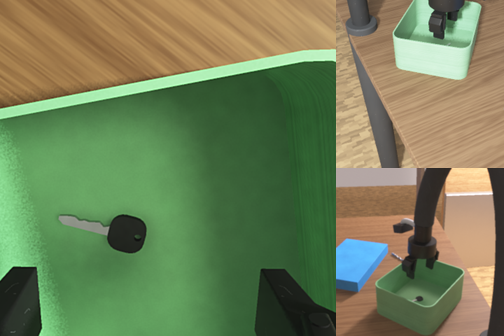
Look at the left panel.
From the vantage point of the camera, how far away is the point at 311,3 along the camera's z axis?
17.0 centimetres

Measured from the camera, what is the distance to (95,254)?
0.197m

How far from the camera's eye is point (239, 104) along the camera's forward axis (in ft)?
0.584

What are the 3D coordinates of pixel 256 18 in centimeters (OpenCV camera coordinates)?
(4.2, -7.1, 17.1)

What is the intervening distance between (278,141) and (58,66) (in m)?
0.117

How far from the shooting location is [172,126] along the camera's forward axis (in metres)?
0.180

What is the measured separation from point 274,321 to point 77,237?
123 mm

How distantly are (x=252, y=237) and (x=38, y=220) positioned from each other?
117 mm

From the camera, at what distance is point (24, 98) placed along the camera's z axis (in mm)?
178

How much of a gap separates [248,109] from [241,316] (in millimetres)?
118

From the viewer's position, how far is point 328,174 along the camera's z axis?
0.141 meters

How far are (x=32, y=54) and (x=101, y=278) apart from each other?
0.126 m

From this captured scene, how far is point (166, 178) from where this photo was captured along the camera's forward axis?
18.7 centimetres

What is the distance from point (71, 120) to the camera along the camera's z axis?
0.178 meters

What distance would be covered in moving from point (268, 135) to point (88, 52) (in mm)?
99

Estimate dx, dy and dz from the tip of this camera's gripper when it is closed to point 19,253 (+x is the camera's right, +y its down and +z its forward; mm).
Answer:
(-77, 6, 82)

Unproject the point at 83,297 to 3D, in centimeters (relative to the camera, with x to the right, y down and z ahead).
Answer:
(-4.9, 7.5, 20.3)

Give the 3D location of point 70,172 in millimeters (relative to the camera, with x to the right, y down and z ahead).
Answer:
(-51, 2, 185)

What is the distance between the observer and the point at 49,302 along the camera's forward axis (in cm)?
20.4
